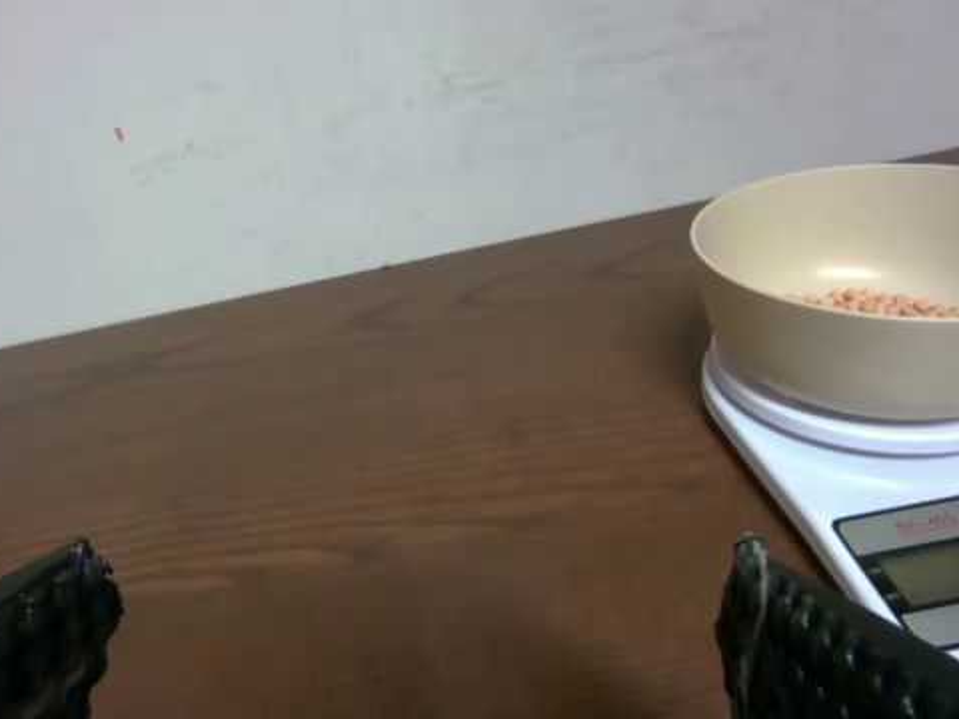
Q: How far sideways must you move the gripper to be aligned with the scale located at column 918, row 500?
A: 0.200 m to the right.
Q: Which side would I find the bowl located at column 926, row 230 on relative to my fingers, left or right?
A: Right.
Q: Along the gripper's forward direction, how far do the fingertips have left to the scale?
A: 0.137 m.
